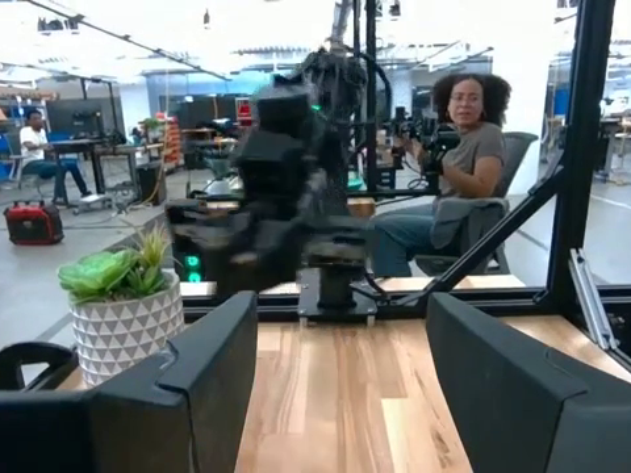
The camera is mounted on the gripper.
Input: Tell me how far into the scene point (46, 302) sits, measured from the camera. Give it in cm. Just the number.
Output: 287
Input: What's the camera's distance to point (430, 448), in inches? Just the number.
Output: 16
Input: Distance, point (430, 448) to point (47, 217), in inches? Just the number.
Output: 174
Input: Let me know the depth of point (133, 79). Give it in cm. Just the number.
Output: 509
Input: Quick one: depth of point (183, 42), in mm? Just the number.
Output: 4944
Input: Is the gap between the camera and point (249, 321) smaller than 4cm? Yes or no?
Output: no
